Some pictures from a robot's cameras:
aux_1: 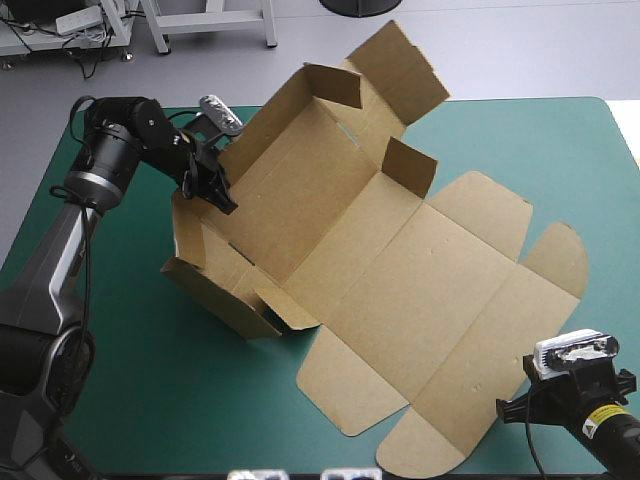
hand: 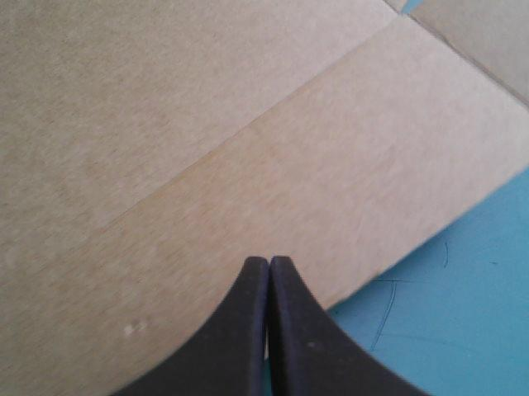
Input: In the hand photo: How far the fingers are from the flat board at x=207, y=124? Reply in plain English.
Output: 6.4 inches away.
